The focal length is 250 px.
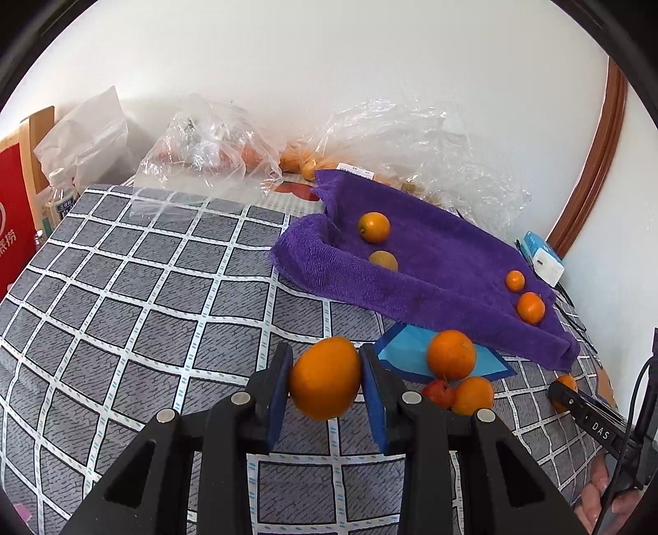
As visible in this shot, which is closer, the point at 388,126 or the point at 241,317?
the point at 241,317

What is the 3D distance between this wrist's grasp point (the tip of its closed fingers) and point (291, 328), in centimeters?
3.9

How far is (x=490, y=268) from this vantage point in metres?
0.32

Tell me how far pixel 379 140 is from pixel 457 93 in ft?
0.67

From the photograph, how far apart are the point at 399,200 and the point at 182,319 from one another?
300mm

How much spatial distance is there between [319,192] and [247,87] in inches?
12.21

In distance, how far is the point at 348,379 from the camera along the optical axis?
0.10 meters

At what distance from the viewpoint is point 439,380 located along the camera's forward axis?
0.14 meters

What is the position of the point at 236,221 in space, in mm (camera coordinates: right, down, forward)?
(-83, -61, 222)

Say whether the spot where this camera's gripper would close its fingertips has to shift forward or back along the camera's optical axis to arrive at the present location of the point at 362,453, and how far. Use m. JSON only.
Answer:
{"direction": "back", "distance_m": 0.018}

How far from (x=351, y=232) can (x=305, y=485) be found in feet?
0.76

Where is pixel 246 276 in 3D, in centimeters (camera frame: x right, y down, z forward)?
(-5.8, -0.7, 18.0)

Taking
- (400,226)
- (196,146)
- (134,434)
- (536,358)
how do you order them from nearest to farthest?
1. (134,434)
2. (536,358)
3. (196,146)
4. (400,226)

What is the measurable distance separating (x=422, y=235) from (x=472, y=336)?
167 millimetres

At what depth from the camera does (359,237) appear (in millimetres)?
259

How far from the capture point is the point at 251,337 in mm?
146

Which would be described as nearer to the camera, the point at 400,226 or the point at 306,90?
the point at 400,226

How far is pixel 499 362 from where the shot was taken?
0.630 feet

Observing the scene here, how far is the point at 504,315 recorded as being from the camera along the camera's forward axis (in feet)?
0.60

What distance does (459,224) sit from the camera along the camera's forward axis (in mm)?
334

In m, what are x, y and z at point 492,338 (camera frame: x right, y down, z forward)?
(0.155, 0.049, 0.193)

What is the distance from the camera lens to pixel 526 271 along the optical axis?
304 mm

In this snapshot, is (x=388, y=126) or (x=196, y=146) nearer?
(x=196, y=146)

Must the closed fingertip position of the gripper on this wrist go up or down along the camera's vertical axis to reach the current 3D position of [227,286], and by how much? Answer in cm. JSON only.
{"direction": "up", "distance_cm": 3.4}

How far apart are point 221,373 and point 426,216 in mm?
324

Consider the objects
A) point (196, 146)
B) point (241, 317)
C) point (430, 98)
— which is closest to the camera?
point (241, 317)

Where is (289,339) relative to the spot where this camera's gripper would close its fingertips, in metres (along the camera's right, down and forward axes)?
(-0.022, -0.001, 0.026)
